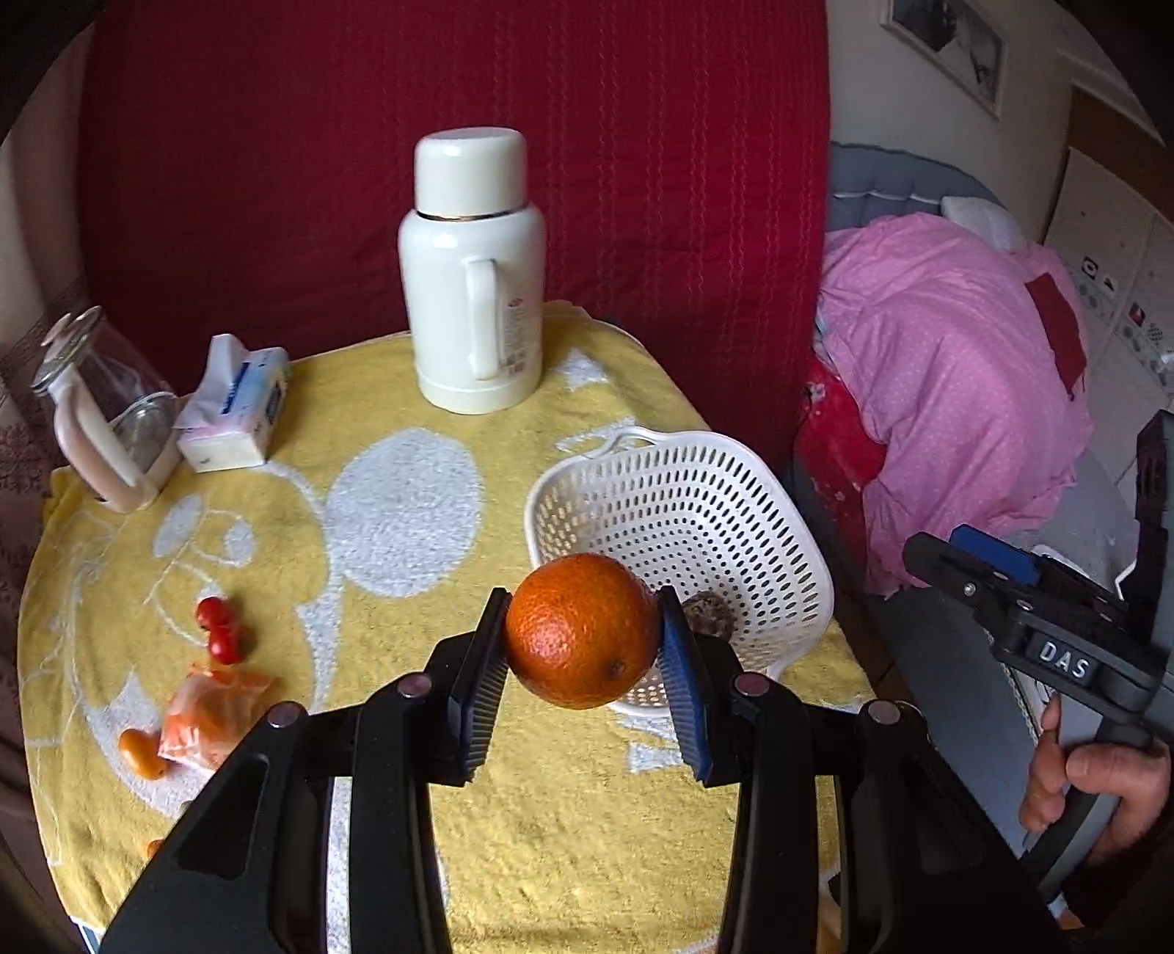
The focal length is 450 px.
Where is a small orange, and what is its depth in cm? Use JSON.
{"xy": [580, 621], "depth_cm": 9.7}
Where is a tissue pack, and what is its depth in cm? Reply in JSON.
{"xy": [226, 422], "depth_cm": 31.1}
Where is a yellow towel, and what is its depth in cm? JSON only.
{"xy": [368, 544], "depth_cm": 30.9}
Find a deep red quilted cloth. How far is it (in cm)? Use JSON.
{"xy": [662, 147], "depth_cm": 71.2}
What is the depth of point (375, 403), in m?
0.404
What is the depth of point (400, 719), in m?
0.066
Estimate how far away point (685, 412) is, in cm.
44.5
